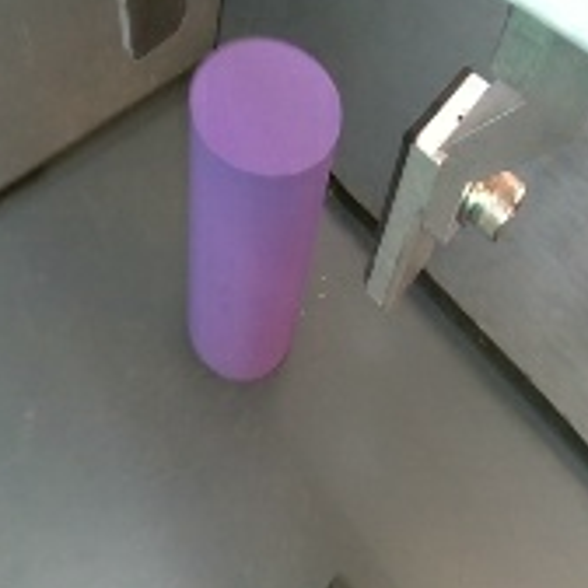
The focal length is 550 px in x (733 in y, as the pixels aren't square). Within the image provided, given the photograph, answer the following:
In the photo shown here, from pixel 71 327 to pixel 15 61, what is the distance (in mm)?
107

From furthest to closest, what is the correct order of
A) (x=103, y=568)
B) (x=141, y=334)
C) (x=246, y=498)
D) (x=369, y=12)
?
(x=369, y=12)
(x=141, y=334)
(x=246, y=498)
(x=103, y=568)

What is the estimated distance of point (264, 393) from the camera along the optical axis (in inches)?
9.60

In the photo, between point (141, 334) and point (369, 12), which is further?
point (369, 12)

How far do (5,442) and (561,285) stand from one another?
0.789ft

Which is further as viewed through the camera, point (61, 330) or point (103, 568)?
point (61, 330)

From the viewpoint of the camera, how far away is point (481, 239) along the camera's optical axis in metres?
0.26

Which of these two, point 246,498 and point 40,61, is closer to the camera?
point 246,498

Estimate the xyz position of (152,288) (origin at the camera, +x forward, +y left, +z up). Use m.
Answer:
(0.257, 0.068, 0.002)

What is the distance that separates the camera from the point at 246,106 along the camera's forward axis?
17.6 cm

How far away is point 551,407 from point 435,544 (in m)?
0.07

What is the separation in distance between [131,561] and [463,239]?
180 millimetres

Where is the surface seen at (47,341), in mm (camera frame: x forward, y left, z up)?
(236, 111, -16)

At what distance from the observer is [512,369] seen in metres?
0.26

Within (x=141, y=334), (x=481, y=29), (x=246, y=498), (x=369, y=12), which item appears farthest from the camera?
(x=369, y=12)

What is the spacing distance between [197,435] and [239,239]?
0.256ft

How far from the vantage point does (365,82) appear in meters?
0.29

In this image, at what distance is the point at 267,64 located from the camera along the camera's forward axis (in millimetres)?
185

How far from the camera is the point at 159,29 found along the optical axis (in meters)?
0.14

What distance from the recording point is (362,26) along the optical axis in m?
0.29

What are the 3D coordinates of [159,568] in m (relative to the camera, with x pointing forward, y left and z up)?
(0.206, 0.051, -0.077)

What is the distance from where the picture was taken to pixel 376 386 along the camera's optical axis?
255 mm

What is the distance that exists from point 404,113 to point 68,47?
0.574ft
